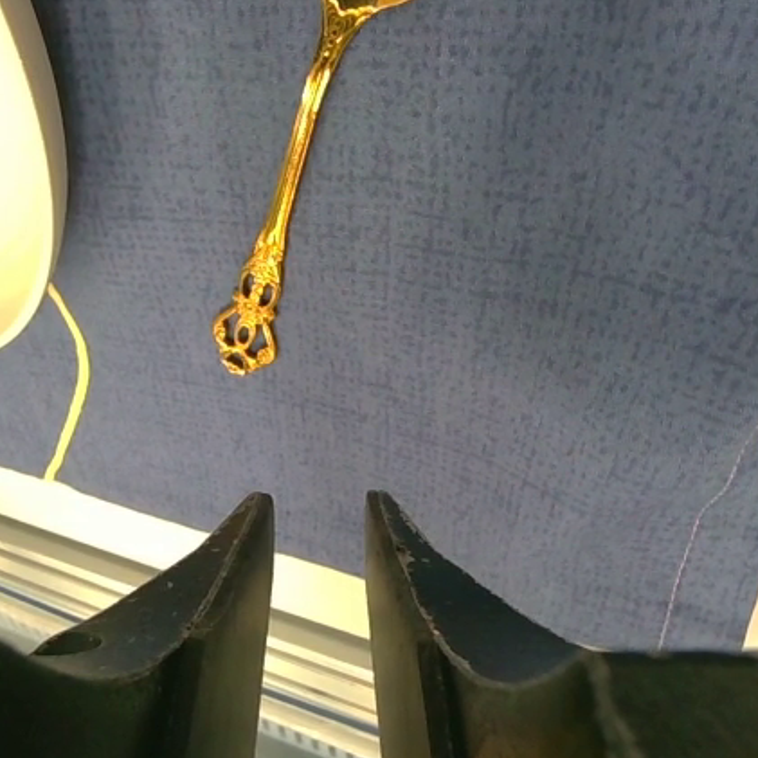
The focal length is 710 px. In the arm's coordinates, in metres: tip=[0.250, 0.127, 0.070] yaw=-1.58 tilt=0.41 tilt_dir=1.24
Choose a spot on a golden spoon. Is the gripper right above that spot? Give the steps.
Golden spoon: at (296, 148)
Spot straight below the gripper: (398, 351)
Gap right in the image ≈ -0.027 m
Gap up in the image ≈ 0.051 m
Image right, in the arm's axes = (cos(yaw), sin(yaw)) = (cos(-1.58), sin(-1.58)) = (-0.009, -1.000)
Image up, in the arm's axes = (-sin(yaw), cos(yaw)) = (1.000, -0.009)
Move = gap right · image right + gap up · image up = -0.027 · (-0.009, -1.000) + 0.051 · (1.000, -0.009) = (0.051, 0.027) m
New position = tip + move = (0.250, 0.127) + (0.051, 0.027) = (0.301, 0.154) m
Distance to move = √(0.051² + 0.027²) = 0.058 m
Lined up (within 0.02 m)? 0.058 ≥ 0.02, so no
